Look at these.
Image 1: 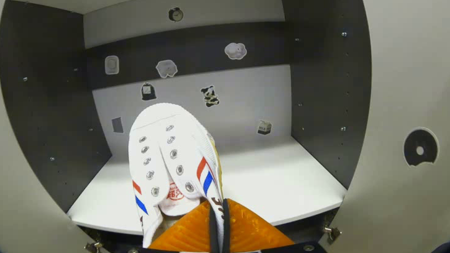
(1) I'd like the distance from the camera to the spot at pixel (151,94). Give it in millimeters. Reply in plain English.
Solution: The scene depth at the spot at pixel (151,94) is 419 millimetres.
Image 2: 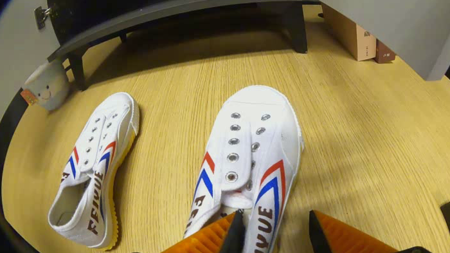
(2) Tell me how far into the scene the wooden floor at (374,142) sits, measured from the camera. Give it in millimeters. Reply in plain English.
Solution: The wooden floor at (374,142) is at a depth of 165 millimetres.
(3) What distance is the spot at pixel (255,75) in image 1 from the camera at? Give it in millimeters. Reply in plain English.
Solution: The distance between the lens and the spot at pixel (255,75) in image 1 is 432 millimetres.
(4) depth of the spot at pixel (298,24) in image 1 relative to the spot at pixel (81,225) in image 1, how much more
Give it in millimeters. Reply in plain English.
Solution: Behind the spot at pixel (81,225) in image 1, at a greater camera distance, sits the spot at pixel (298,24) in image 1, by 97 millimetres.
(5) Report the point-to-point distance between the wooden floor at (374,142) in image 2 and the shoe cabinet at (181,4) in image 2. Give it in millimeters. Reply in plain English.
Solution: Taking depth into account, the wooden floor at (374,142) in image 2 and the shoe cabinet at (181,4) in image 2 are 312 millimetres apart.
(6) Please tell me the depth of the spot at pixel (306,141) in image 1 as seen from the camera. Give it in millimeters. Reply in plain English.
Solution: In camera coordinates, the spot at pixel (306,141) in image 1 has a depth of 425 millimetres.
